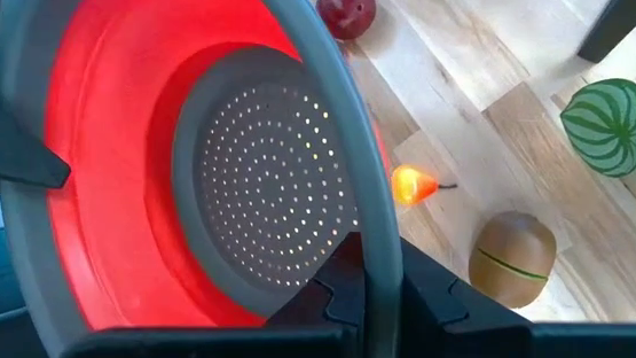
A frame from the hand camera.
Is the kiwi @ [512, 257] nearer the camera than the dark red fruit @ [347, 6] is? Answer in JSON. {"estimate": true}
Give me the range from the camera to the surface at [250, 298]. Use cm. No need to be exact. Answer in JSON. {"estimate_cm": 19}
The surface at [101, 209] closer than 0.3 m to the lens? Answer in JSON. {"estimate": true}
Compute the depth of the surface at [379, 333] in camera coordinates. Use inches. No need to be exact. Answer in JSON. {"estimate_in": 3}
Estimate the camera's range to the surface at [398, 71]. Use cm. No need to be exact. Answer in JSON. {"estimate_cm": 31}
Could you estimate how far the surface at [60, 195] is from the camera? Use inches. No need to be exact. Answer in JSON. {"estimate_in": 8}
